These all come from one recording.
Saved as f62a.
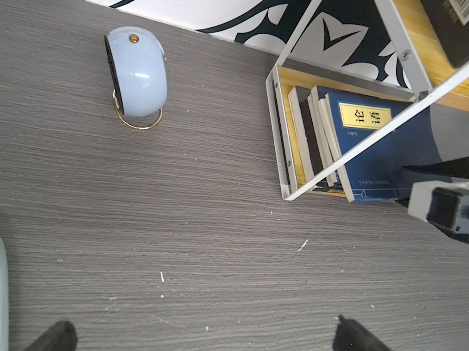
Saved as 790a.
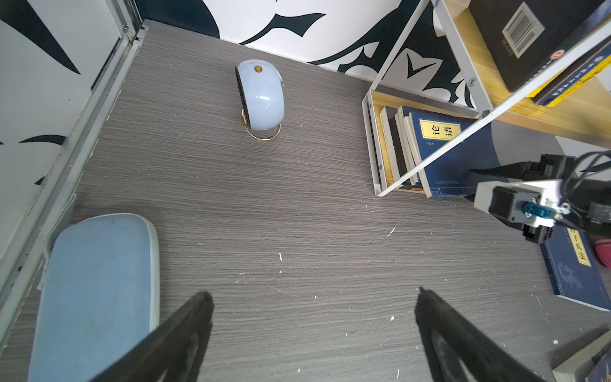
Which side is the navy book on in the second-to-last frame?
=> right
